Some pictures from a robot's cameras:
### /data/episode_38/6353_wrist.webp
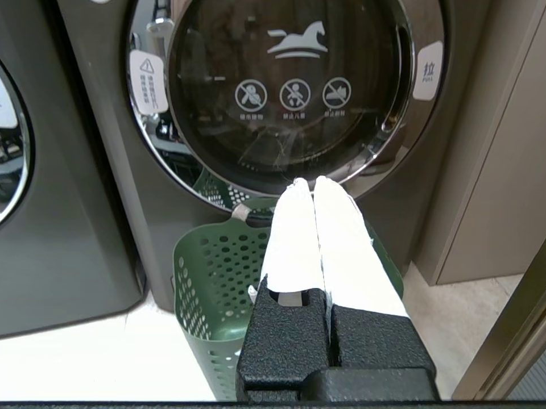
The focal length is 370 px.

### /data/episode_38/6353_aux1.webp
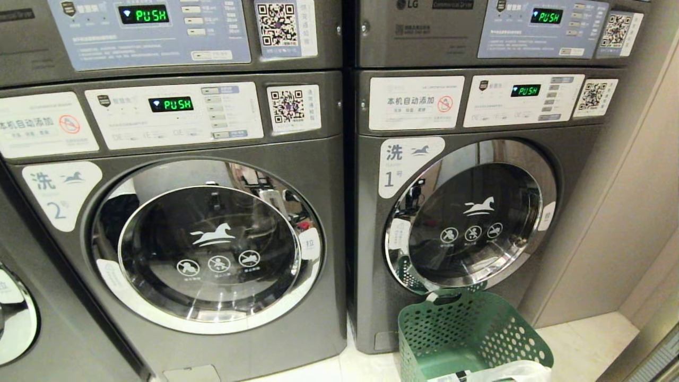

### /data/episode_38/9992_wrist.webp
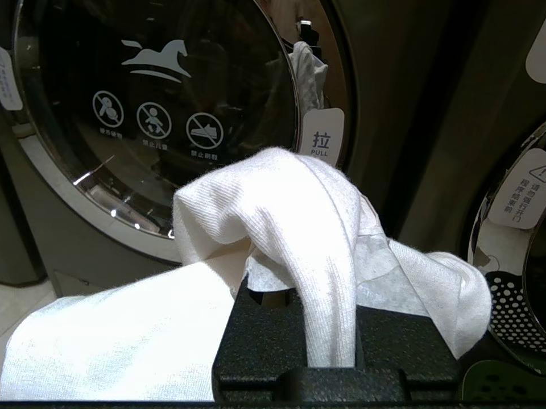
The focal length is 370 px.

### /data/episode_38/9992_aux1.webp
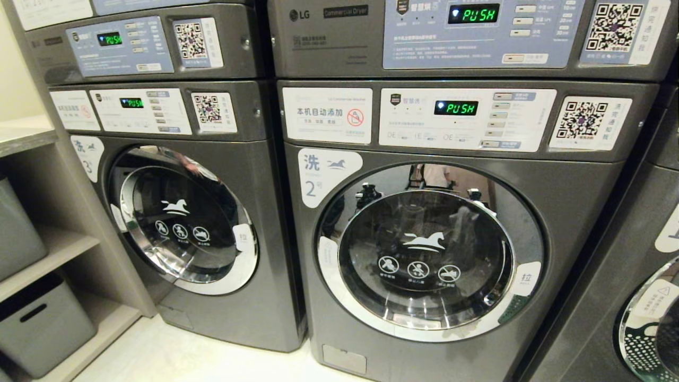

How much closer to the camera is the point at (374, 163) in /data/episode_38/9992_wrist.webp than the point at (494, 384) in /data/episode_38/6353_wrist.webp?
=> 17.3 centimeters
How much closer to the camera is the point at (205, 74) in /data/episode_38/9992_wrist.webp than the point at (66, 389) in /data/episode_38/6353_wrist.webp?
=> 31.9 centimeters
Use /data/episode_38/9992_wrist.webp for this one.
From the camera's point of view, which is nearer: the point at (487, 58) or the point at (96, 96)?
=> the point at (487, 58)
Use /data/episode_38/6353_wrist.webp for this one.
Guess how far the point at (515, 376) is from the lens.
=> roughly 59.7 centimeters
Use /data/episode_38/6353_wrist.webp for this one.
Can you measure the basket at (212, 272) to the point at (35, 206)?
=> roughly 35.6 centimeters
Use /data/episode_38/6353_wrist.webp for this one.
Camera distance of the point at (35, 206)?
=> roughly 69.3 centimeters
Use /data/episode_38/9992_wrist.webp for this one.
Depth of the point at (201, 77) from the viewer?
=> roughly 47.1 centimeters
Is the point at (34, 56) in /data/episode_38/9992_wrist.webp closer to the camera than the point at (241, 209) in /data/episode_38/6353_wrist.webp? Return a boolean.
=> true
